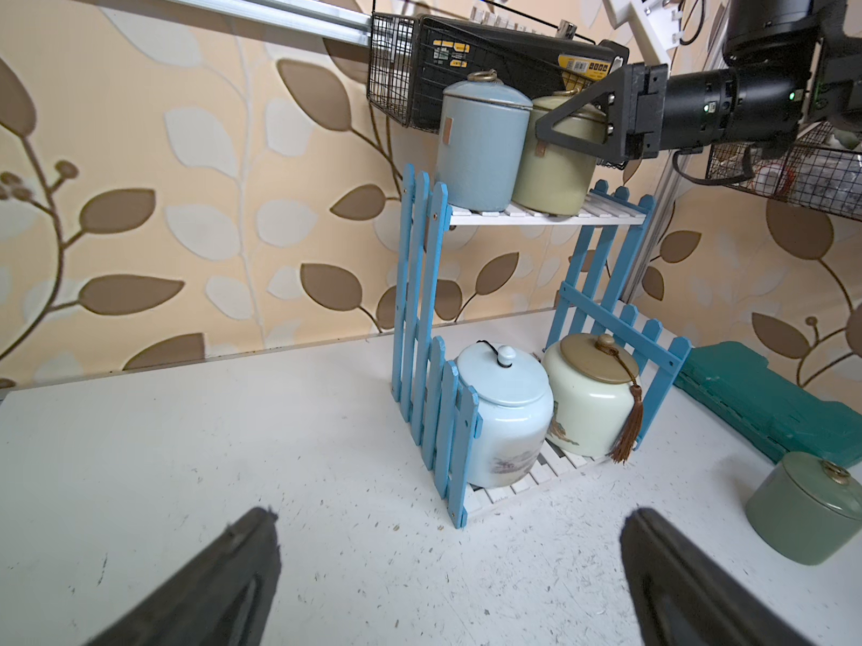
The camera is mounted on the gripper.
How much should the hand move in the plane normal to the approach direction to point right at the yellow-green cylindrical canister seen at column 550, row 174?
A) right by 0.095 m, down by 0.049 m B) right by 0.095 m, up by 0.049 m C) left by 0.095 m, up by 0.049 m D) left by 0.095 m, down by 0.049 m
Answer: B
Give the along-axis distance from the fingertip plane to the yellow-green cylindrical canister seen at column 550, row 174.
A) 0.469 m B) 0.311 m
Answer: B
